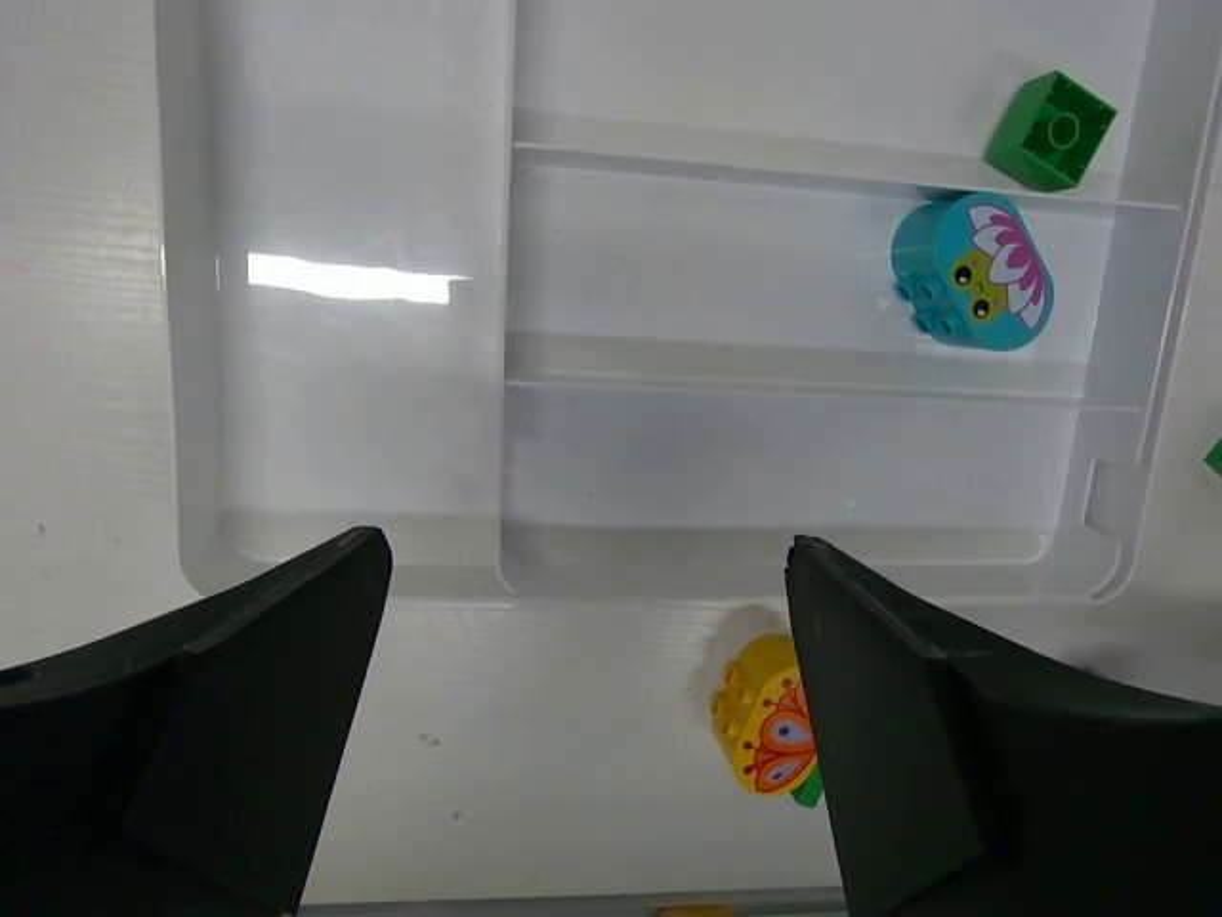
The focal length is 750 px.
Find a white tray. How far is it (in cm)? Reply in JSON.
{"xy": [694, 381], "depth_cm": 30.8}
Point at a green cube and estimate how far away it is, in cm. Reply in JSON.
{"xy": [1051, 134], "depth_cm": 28.9}
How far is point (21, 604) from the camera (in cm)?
28.9
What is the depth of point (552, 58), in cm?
27.4
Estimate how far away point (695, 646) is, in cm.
33.9
